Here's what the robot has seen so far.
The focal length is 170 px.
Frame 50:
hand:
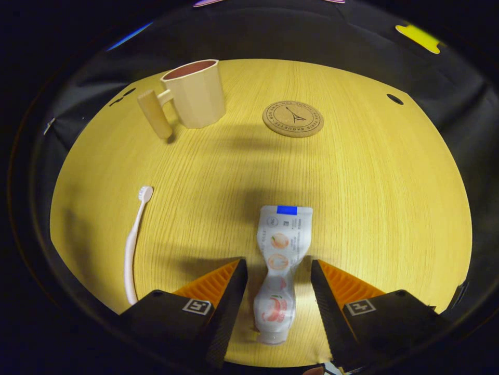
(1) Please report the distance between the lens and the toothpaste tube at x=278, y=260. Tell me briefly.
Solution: 12.2 centimetres or so.
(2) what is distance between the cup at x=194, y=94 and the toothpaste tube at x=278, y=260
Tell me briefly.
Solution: They're about 22.0 centimetres apart.
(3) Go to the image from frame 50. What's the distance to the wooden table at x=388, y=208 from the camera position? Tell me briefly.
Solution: The wooden table at x=388, y=208 sits about 14.9 centimetres away.
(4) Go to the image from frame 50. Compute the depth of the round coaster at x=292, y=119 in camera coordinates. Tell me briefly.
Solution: 21.6 centimetres, roughly.
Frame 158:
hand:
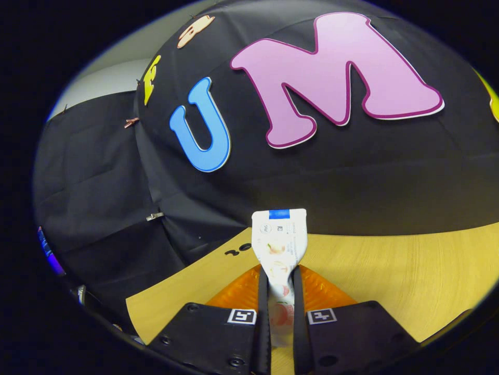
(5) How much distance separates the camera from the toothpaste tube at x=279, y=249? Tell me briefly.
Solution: Close to 11.8 centimetres.
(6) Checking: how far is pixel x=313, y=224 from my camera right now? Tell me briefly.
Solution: It's about 45.3 centimetres away.
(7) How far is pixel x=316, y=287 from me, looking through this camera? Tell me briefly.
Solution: Around 8.8 centimetres.
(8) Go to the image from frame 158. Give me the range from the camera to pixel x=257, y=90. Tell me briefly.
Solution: About 30.8 centimetres.
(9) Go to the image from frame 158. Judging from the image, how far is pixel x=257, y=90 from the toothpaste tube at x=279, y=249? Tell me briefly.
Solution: ~34.7 centimetres
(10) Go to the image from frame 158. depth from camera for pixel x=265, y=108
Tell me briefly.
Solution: 32.0 centimetres, roughly.
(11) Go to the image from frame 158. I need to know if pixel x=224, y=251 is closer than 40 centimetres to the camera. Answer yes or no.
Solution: no
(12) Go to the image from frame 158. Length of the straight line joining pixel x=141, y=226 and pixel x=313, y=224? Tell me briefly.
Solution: About 92.5 centimetres.
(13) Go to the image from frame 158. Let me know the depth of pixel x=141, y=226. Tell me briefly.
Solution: Maybe 82.6 centimetres.
